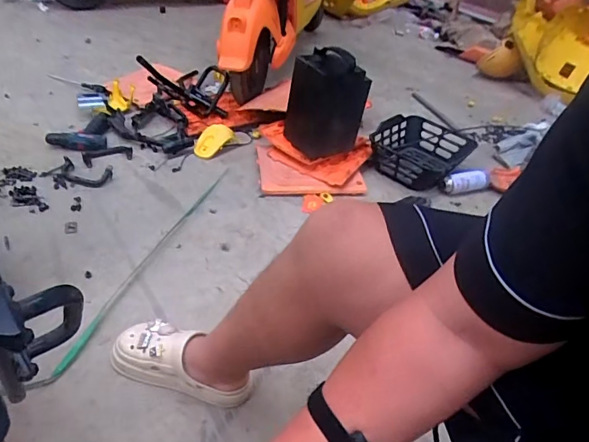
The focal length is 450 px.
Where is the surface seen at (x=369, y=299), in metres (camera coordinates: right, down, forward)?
(0.072, 0.076, 0.444)

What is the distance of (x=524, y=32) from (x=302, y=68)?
1.51 metres

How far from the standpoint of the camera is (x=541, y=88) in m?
2.18

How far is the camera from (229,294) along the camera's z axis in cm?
101.5

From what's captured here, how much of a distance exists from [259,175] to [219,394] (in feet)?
2.37

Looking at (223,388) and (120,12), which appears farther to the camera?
(120,12)

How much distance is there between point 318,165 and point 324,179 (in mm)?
63

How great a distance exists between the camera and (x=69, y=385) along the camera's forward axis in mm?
790

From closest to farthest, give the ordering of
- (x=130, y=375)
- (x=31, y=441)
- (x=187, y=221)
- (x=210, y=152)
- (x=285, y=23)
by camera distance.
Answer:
(x=31, y=441), (x=130, y=375), (x=187, y=221), (x=210, y=152), (x=285, y=23)

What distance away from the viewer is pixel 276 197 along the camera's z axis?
4.344ft

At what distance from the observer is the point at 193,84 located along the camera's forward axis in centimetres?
168.6

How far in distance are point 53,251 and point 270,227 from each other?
547 mm

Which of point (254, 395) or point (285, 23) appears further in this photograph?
point (285, 23)

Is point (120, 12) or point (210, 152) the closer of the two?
point (210, 152)

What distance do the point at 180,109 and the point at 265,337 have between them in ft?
3.75

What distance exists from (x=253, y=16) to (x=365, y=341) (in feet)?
4.48

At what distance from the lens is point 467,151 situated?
5.019 feet

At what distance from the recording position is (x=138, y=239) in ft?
3.55

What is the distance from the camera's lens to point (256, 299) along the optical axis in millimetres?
595

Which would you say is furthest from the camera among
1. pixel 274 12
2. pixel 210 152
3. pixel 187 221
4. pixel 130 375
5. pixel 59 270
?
pixel 274 12

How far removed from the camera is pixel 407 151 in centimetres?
159.0

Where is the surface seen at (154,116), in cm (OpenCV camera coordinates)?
(-47.7, -35.6, 148.9)

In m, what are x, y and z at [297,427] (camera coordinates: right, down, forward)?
(0.002, 0.196, 0.429)
